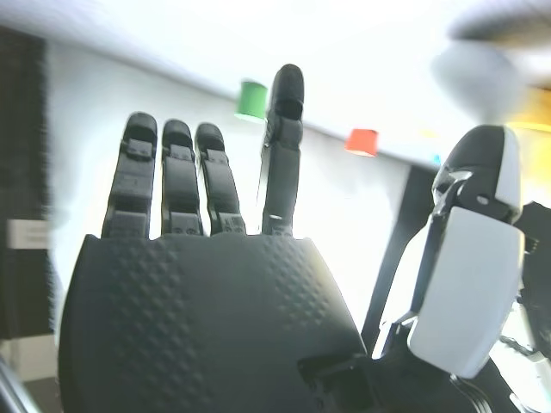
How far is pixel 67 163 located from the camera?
0.280 metres

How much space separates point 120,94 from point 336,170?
34.2 cm

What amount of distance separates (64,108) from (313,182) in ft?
1.143

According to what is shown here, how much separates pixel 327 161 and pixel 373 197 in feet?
0.501

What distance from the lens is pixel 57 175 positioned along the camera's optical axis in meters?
0.279

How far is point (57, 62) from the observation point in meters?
0.249

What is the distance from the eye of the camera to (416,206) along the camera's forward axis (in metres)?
0.638

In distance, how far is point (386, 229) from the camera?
23.75 inches

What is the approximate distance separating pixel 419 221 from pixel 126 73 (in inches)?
25.95

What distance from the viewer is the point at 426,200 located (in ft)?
2.152

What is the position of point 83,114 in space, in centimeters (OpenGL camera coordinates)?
(-19.7, 10.9, -27.1)

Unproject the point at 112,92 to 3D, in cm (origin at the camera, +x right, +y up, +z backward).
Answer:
(-16.8, 13.3, -27.2)

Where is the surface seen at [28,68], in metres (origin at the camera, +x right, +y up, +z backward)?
(-0.245, 0.152, -0.253)

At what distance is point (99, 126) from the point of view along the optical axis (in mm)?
280

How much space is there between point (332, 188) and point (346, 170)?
0.138 feet

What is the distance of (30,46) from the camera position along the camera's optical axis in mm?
245

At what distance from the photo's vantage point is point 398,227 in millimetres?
622
